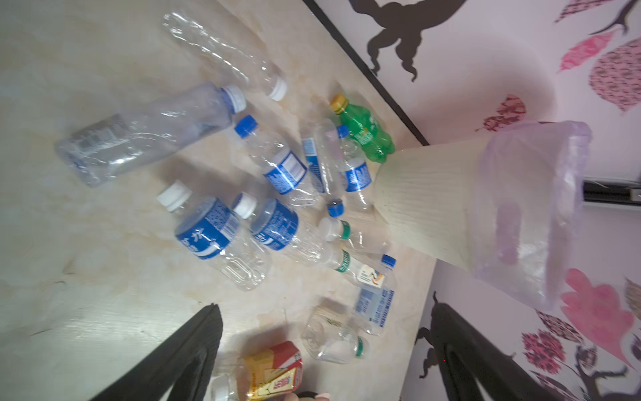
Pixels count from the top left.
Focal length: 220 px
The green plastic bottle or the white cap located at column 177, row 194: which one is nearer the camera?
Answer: The closer one is the white cap.
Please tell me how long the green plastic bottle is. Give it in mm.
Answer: I'd put the green plastic bottle at 156 mm.
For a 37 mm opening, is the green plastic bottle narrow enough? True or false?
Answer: false
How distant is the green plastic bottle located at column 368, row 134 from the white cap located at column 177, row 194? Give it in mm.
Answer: Straight line: 316 mm.
